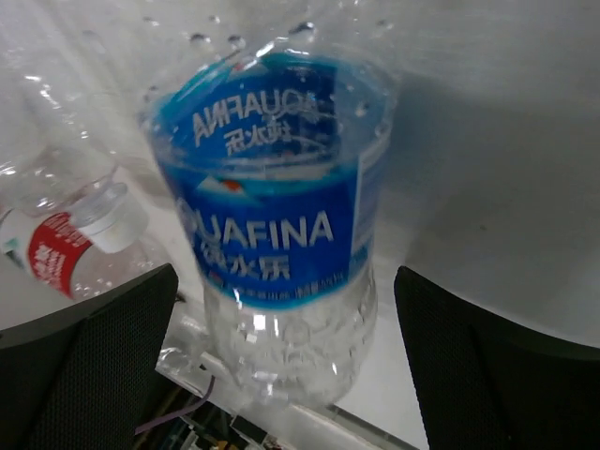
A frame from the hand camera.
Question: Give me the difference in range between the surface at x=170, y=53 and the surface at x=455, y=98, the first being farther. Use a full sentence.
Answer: From the viewpoint, the surface at x=170, y=53 is farther than the surface at x=455, y=98 by approximately 3.6 centimetres.

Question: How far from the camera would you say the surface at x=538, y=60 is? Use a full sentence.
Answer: The surface at x=538, y=60 lies at roughly 7.5 centimetres from the camera.

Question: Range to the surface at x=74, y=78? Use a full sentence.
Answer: In this image, the depth of the surface at x=74, y=78 is roughly 16.7 centimetres.

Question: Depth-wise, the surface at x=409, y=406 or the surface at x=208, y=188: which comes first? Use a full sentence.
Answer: Depth-wise, of the surface at x=409, y=406 and the surface at x=208, y=188, the nearer is the surface at x=208, y=188.

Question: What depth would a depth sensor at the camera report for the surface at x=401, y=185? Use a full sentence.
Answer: Looking through the camera, the surface at x=401, y=185 is about 11.8 centimetres away.

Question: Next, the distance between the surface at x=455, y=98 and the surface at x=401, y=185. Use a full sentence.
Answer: Taking depth into account, the surface at x=455, y=98 and the surface at x=401, y=185 are 3.4 centimetres apart.

